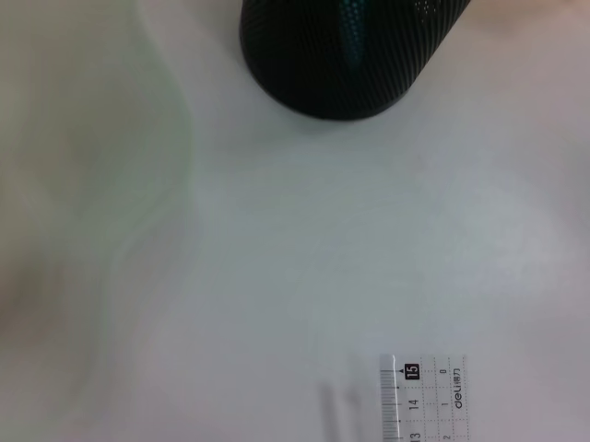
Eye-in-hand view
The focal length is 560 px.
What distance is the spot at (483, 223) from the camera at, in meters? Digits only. 0.228
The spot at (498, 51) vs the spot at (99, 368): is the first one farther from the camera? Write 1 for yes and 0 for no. 1
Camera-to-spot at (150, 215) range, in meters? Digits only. 0.205
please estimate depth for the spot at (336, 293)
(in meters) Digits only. 0.208
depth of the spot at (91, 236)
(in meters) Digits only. 0.198
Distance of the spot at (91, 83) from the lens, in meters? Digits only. 0.217
